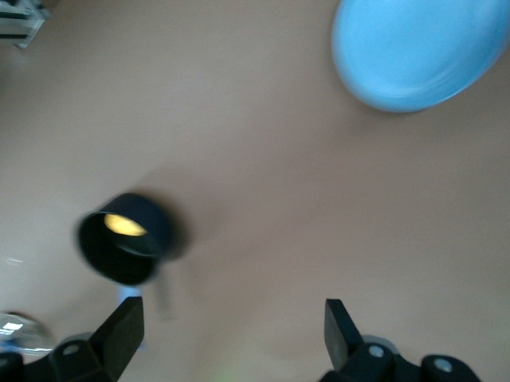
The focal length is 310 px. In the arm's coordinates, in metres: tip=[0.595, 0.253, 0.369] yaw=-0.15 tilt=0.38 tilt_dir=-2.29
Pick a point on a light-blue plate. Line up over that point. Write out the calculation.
Light-blue plate: at (406, 55)
Where the gripper would land: (296, 135)
Error right in the image ≈ 0.142 m
Error up in the image ≈ 0.117 m
Image right, in the arm's axes = (cos(yaw), sin(yaw)) = (cos(-0.15), sin(-0.15)) = (0.989, -0.149)
Image up, in the arm's axes = (-sin(yaw), cos(yaw)) = (0.149, 0.989)
Move = error right · image right + error up · image up = 0.142 · (0.989, -0.149) + 0.117 · (0.149, 0.989) = (0.158, 0.095) m
Goal = tip + move = (0.595, 0.253) + (0.158, 0.095) = (0.753, 0.348) m
Length of the move = √(0.158² + 0.095²) = 0.184 m
Lined up already (within 0.02 m)? 0.184 ≥ 0.02, so no
